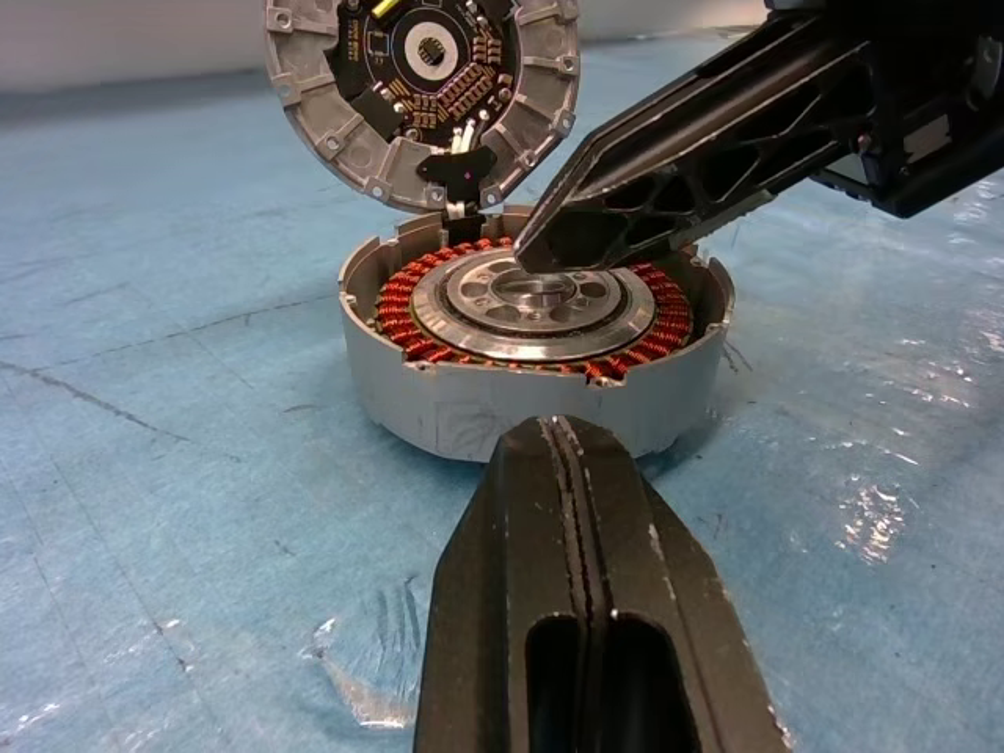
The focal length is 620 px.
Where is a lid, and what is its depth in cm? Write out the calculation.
Position in the image: (430, 102)
Opposite edges: (284, 108), (573, 108)
Size in pixels = 573 - 284 = 289 px
Physical size ≈ 8.2 cm
Distance = focal length * physical size / size in pixels = 620 * 8.2 / 289 = 17.6 cm
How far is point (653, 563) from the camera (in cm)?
6.6
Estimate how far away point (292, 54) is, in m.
0.153
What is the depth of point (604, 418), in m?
0.124
